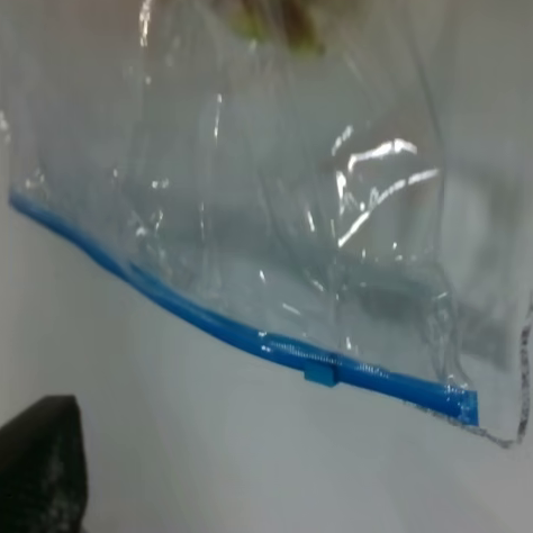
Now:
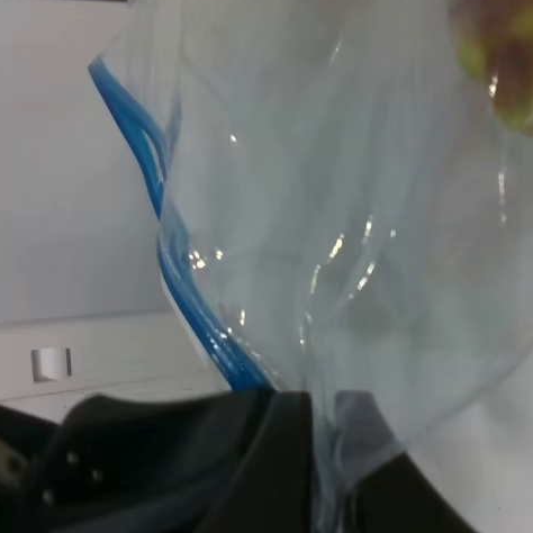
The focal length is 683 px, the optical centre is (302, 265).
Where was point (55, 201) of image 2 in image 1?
out of view
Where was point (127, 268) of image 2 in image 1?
out of view
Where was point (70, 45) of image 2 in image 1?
out of view
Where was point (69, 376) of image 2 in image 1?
out of view
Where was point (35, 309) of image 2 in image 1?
out of view
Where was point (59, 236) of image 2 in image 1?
out of view
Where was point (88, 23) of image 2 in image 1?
out of view
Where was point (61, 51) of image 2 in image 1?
out of view
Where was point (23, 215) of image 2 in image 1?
out of view
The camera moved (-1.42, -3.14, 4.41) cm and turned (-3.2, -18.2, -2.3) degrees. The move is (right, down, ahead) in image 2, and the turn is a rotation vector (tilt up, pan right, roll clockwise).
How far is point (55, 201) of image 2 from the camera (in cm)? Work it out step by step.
Match in image 1: out of view, so can't triangulate
Estimated depth ≈ 91.1 cm
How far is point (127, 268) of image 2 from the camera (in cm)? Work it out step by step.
Match in image 1: out of view, so can't triangulate
Estimated depth ≈ 103.1 cm
